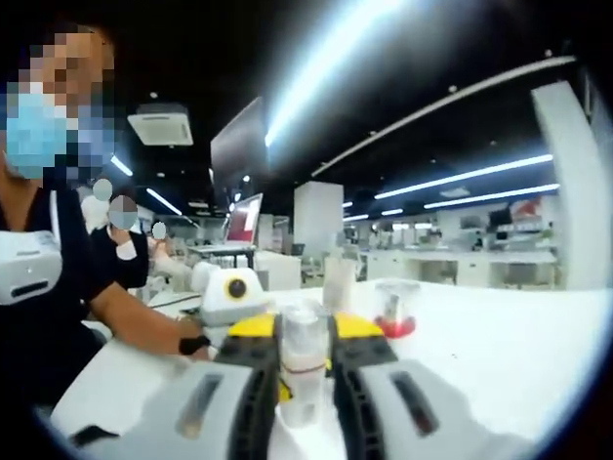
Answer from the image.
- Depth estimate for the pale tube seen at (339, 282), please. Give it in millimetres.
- 231 millimetres
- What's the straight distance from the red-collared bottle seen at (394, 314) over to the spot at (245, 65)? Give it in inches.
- 93.7 inches
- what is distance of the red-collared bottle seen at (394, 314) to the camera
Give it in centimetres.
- 17.0 centimetres
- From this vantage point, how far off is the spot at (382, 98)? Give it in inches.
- 82.5 inches
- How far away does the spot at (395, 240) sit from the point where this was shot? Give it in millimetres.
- 5115 millimetres
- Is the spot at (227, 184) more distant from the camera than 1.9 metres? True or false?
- false
